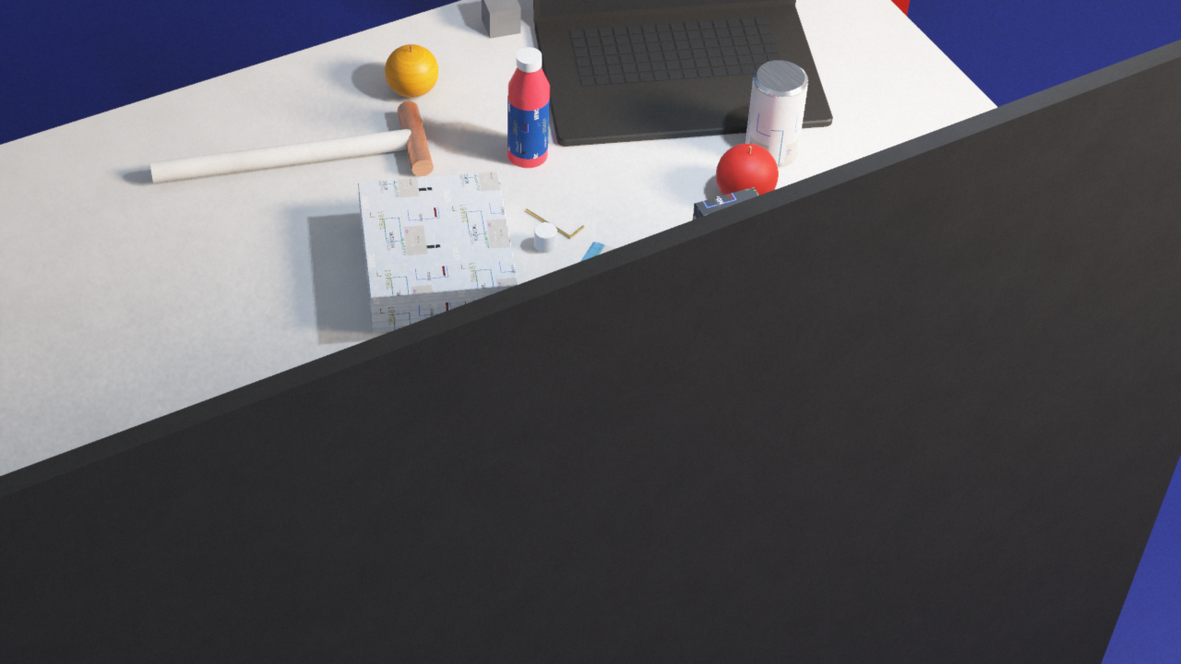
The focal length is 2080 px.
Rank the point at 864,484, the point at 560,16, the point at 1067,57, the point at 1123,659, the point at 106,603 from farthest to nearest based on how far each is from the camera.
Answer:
1. the point at 1067,57
2. the point at 1123,659
3. the point at 560,16
4. the point at 864,484
5. the point at 106,603

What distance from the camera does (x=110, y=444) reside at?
161.8cm

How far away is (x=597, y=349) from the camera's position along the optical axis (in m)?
1.832

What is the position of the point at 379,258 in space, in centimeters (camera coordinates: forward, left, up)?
(236.5, 23.9, 8.3)

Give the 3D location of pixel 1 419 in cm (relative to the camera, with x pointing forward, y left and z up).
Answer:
(226.6, 64.0, -9.5)

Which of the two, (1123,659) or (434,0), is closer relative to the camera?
(1123,659)

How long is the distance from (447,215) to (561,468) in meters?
0.569

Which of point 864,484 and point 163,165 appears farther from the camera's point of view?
point 163,165

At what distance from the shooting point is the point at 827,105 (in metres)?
2.641

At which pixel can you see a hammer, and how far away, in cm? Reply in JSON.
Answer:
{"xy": [309, 151], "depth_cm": 253.8}

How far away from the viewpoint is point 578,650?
2176 millimetres

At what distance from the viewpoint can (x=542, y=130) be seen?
99.47 inches

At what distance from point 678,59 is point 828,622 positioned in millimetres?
758

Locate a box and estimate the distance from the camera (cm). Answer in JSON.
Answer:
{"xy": [433, 245], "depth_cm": 238.2}

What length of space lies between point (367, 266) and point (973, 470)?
72.0 centimetres

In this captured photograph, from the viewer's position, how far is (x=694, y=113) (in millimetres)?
2622

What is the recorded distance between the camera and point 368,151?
2.555m

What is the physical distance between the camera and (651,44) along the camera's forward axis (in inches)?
106.65

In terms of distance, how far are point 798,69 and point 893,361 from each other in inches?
21.56
